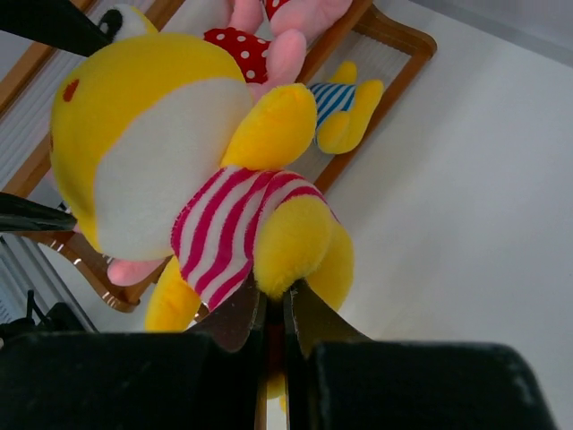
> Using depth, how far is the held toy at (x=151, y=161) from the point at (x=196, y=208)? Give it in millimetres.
26
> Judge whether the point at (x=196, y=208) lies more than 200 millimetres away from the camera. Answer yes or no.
no
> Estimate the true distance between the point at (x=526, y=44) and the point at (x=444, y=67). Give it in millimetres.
106
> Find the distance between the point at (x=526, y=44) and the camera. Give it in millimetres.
468
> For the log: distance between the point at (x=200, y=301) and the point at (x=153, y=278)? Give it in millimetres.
194
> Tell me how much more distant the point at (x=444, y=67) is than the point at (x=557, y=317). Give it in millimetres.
113
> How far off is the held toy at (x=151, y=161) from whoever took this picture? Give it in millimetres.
141
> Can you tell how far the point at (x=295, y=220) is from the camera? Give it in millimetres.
119
